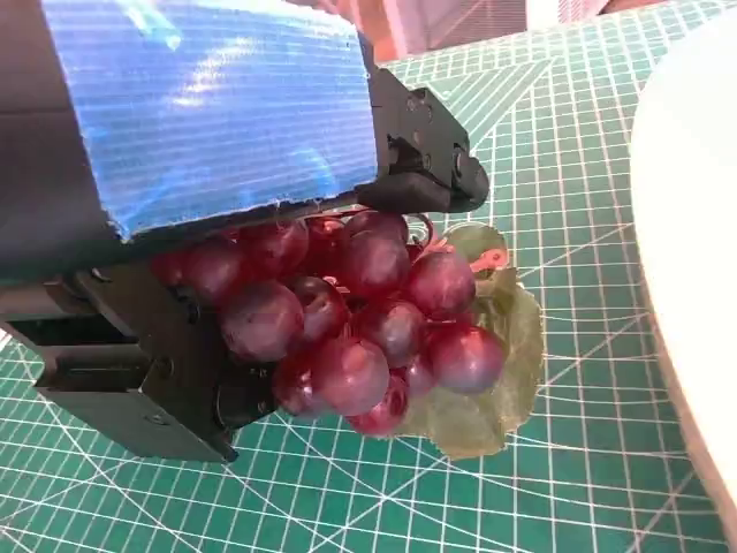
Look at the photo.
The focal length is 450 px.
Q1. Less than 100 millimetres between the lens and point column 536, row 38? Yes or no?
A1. No

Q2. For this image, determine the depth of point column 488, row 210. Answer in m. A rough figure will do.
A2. 0.21 metres.

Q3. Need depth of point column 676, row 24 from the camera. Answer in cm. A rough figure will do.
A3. I'd say 26 centimetres.

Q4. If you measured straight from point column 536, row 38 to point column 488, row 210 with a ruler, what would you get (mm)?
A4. About 182 millimetres apart.

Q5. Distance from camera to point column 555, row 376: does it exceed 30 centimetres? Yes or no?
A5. No

